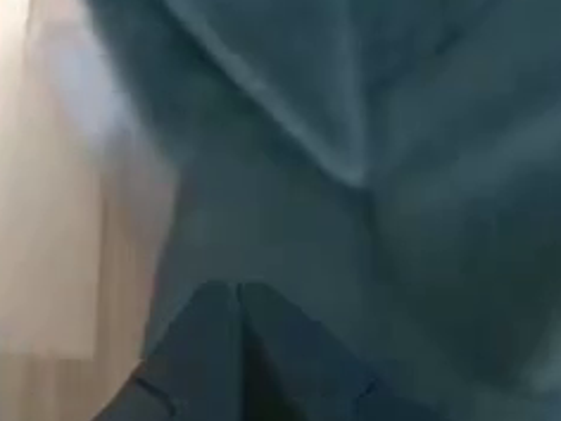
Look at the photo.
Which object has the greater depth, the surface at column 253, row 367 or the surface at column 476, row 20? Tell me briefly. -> The surface at column 476, row 20 is the farther one.
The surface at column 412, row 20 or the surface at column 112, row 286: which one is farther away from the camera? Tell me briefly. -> The surface at column 112, row 286 is more distant.
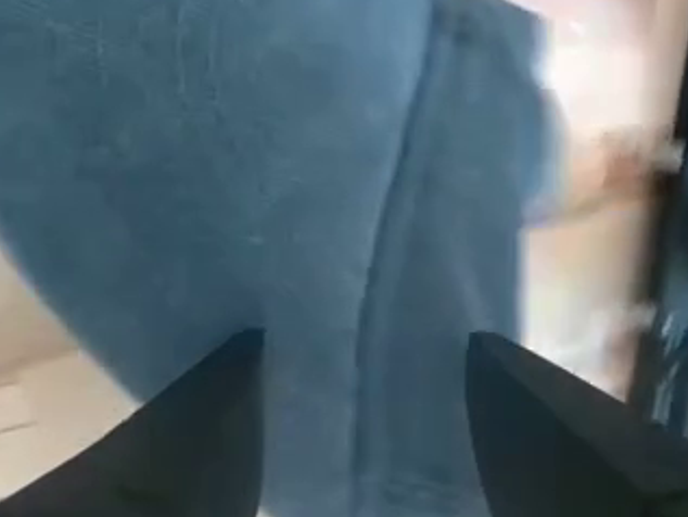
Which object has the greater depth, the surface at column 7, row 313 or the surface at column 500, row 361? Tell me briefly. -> The surface at column 7, row 313 is the farther one.
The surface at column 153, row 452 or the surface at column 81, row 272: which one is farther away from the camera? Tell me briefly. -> The surface at column 81, row 272 is more distant.
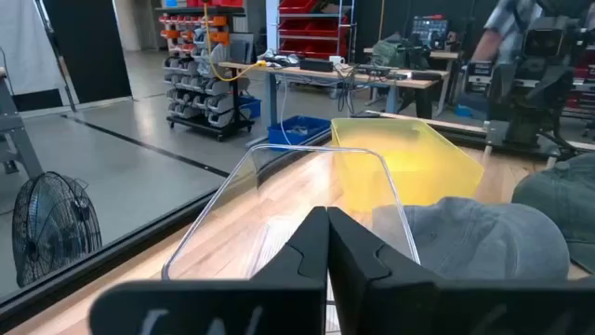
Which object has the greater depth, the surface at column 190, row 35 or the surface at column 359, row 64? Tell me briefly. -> The surface at column 190, row 35 is the farther one.
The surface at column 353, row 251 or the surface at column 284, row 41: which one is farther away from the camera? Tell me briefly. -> The surface at column 284, row 41 is more distant.
